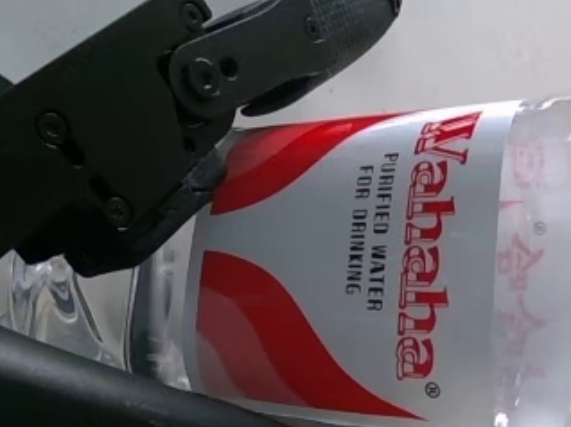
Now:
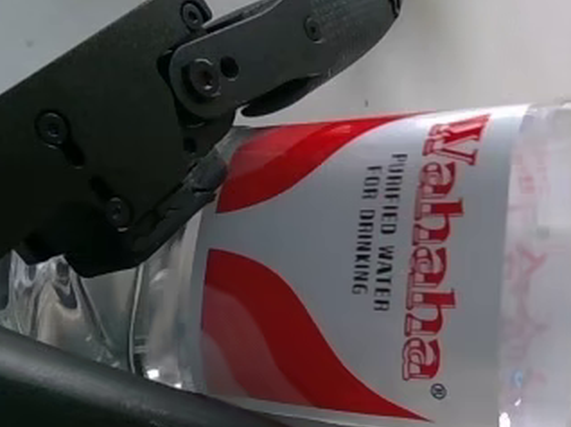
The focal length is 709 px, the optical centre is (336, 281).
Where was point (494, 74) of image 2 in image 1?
[412, 71]
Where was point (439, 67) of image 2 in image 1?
hidden
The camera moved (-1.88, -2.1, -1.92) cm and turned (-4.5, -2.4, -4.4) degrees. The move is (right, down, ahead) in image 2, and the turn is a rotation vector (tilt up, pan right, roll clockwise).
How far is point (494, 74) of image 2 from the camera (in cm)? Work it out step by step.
In image 1: (412, 71)
Lens distortion: small
Without the rotation = (412, 71) rotated by (4.5, 2.4, 4.4) degrees = (463, 15)
Disparity in y = 15 - 74 = -59 px
Pixels from centre = 15 - 281 = -266 px
Depth = (focal length × move down - pixels from centre × move ahead) / disparity = (709 × (-2.1) - (-266) × (-1.92)) / (-59) = (-1488.9 - 510.72) / (-59) = -1999.62 / (-59) = 33.9 cm
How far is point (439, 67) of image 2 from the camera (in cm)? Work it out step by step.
In image 1: hidden, so can't triangulate
Depth by eye ≈ 30.5 cm
